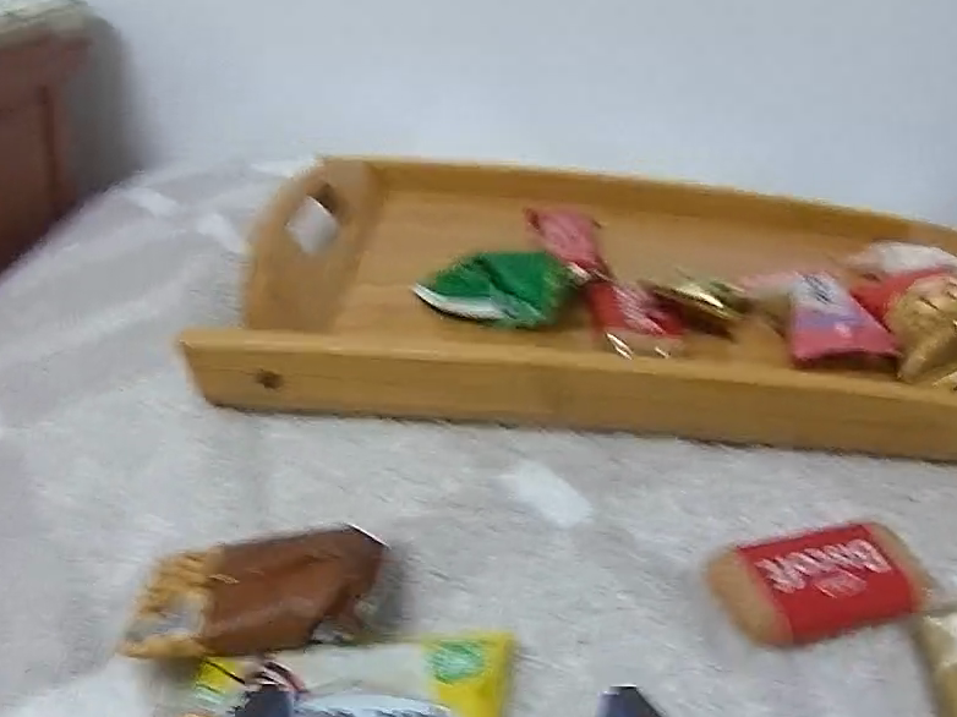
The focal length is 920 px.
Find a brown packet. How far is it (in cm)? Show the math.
Position in the image: (307, 587)
Edge pixels: (131, 613), (388, 577)
Span in the image = √((388 − 131)² + (613 − 577)²) = 260 px
Physical span ≈ 6.3 cm
Depth = focal length × physical span ÷ span in the image = 920 × 6.3 ÷ 260 = 22.3 cm
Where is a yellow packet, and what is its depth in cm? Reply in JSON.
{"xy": [409, 693], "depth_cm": 18.8}
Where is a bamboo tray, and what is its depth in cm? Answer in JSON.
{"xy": [300, 295], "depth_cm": 33.4}
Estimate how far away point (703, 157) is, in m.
0.68
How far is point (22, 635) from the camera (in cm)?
22.5
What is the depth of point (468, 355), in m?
0.29
